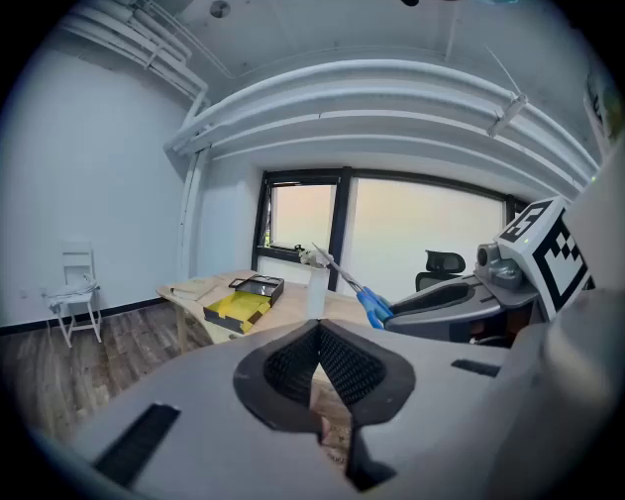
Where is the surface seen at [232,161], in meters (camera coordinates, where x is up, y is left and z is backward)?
(0.992, 0.909, -1.431)

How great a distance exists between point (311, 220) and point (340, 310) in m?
1.034

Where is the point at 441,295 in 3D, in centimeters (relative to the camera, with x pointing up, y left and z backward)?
(-5.2, -14.4, -13.3)

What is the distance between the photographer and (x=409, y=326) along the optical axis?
11.1 centimetres

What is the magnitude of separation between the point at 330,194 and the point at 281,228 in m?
0.667

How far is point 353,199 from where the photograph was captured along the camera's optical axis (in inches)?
52.44

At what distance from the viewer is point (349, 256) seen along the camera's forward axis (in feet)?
4.505

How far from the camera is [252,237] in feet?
5.180

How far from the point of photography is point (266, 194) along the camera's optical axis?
5.278ft

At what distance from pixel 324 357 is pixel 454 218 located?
5.337 ft

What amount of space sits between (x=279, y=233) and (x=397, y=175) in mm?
1364

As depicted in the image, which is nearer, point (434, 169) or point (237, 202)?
point (434, 169)

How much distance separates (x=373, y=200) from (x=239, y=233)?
1.331 m

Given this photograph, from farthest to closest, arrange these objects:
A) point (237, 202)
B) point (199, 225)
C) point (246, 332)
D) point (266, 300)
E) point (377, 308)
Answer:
1. point (199, 225)
2. point (237, 202)
3. point (266, 300)
4. point (246, 332)
5. point (377, 308)

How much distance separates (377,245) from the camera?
128.4 centimetres

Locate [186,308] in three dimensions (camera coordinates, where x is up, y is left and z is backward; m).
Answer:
(-0.265, 0.567, -0.539)

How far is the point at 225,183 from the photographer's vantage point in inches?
57.53

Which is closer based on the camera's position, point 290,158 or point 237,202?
point 290,158

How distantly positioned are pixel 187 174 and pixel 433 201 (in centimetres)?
267.5

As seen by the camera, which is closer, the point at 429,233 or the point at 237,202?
the point at 429,233

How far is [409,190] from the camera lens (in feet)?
3.835

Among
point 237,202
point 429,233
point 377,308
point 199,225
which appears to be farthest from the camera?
point 199,225

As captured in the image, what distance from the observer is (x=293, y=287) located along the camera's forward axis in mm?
1044
